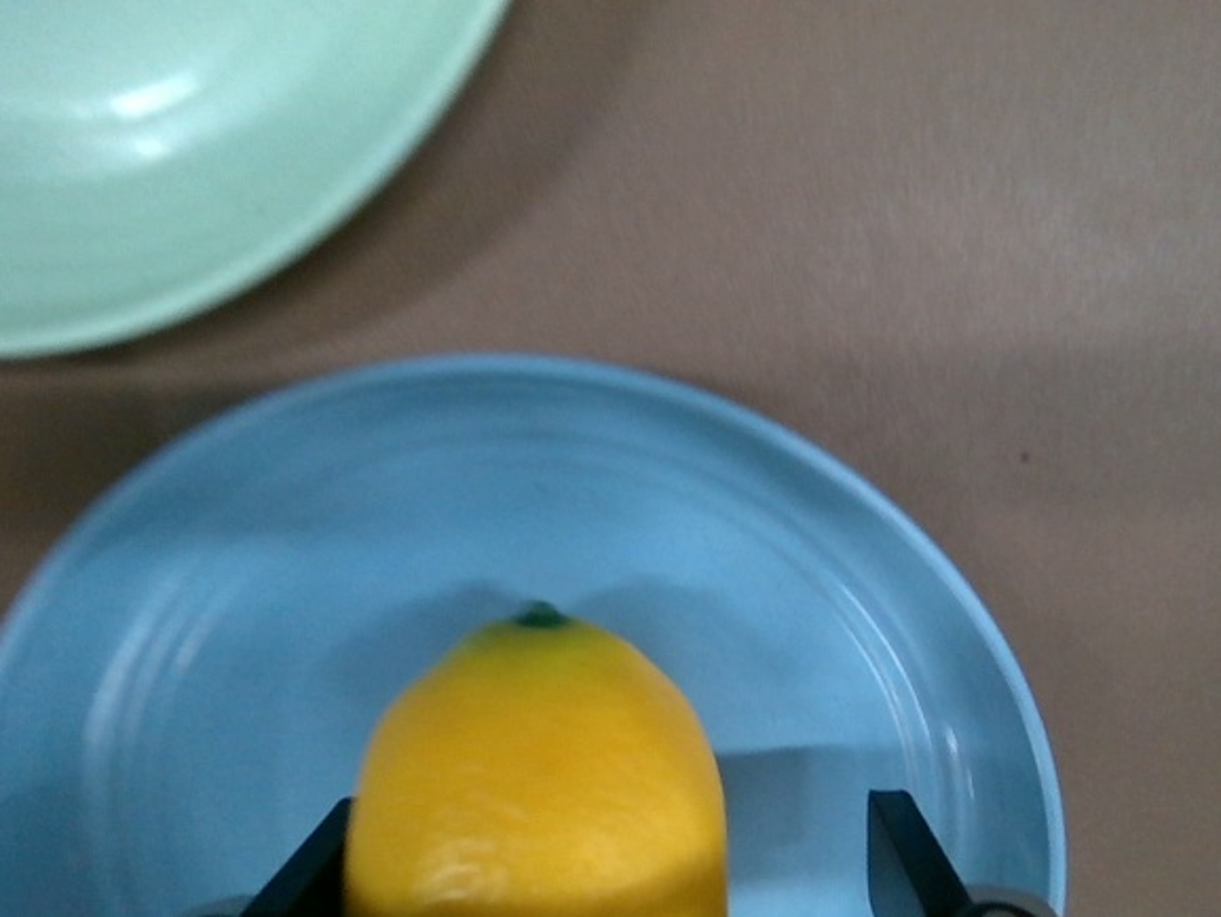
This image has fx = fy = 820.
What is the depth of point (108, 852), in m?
0.158
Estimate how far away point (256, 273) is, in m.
0.133
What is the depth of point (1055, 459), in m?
0.159
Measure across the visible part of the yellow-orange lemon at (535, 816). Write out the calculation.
True size ≈ 5.6 cm
Edges: (351, 816), (725, 816)
Size in the image = 725 - 351 = 374 px
